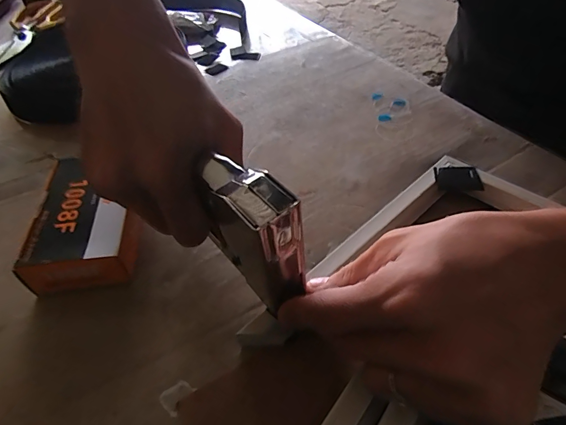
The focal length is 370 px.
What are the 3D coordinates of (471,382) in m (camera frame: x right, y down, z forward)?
(0.061, 0.055, 0.120)

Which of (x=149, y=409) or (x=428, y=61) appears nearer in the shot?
(x=149, y=409)

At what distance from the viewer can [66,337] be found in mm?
215

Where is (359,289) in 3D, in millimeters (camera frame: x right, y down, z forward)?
(29, 30, 143)

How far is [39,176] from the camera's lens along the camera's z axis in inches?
12.56

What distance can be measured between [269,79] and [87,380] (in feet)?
1.05

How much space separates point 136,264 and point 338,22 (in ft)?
9.17

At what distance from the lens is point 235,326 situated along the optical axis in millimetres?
217

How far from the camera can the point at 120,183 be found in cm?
17.4

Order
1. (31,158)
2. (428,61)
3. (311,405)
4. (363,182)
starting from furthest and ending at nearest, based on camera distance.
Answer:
(428,61)
(31,158)
(363,182)
(311,405)

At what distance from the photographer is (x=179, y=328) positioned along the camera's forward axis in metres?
0.22

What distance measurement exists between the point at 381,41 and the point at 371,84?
218.9cm

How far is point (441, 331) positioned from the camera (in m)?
0.12

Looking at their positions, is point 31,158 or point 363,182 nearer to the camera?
point 363,182

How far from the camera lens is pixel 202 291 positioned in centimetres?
23.4

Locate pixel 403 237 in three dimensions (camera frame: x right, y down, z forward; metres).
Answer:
(0.055, 0.012, 0.170)

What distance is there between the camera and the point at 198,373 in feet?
0.65

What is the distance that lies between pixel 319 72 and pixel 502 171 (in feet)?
0.70

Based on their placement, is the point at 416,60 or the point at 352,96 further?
the point at 416,60

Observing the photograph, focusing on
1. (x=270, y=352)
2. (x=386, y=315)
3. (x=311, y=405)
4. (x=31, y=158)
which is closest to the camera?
(x=386, y=315)

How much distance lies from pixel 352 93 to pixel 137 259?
25.9cm

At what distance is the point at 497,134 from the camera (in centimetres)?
31.1

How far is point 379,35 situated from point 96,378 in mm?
2562
